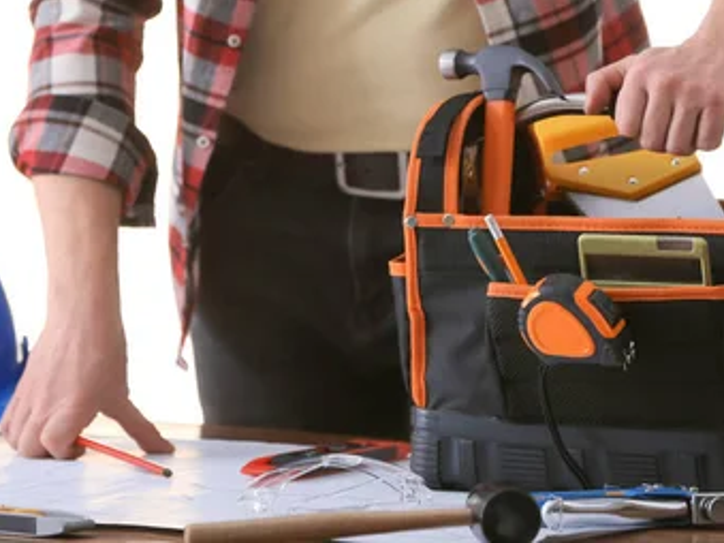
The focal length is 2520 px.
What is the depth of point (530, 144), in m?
2.600
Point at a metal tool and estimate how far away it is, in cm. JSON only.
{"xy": [628, 512], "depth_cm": 234.2}
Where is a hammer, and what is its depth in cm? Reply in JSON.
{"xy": [498, 110], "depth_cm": 253.8}
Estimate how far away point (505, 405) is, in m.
2.464
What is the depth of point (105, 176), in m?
2.942
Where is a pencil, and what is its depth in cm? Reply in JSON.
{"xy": [124, 456], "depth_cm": 274.8}
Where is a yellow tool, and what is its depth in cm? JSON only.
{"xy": [620, 172], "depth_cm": 259.4}
